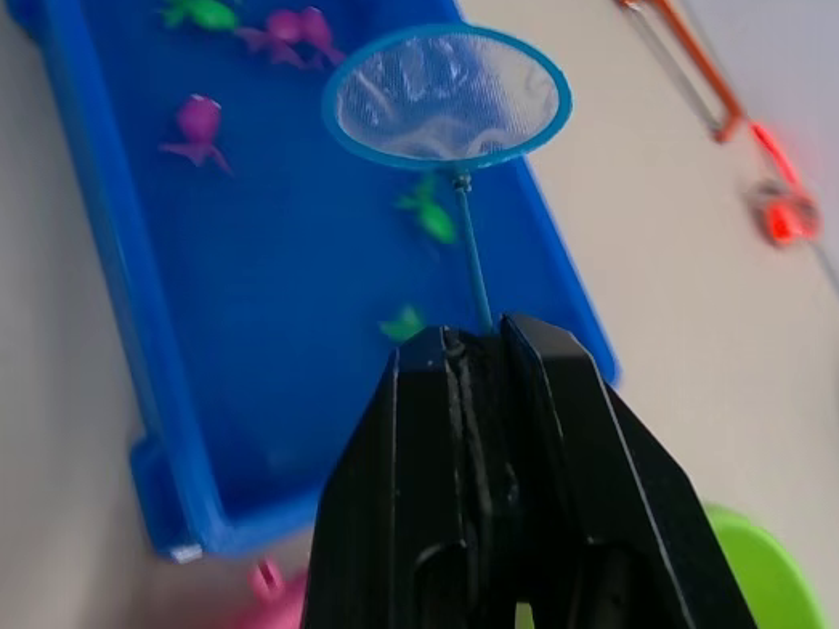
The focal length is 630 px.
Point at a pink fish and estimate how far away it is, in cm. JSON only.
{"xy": [199, 117], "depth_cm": 26.5}
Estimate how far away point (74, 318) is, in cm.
23.8
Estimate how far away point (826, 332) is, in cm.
55.1
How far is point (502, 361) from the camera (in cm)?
8.1
